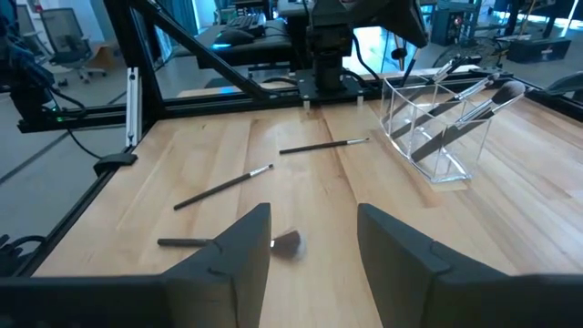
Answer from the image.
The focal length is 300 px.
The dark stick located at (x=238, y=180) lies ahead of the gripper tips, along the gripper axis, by 25.9 cm.
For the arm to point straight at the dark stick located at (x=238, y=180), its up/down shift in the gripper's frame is 9.9 cm down.
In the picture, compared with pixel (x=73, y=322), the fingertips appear higher.
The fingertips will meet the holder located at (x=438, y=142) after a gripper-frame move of 16.8 cm right, 4.2 cm down and 24.4 cm forward.
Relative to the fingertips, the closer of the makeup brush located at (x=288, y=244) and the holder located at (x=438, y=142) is the makeup brush.
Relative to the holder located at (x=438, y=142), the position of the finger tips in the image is lower.
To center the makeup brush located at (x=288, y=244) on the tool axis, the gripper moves 1.1 cm left and 11.9 cm down.
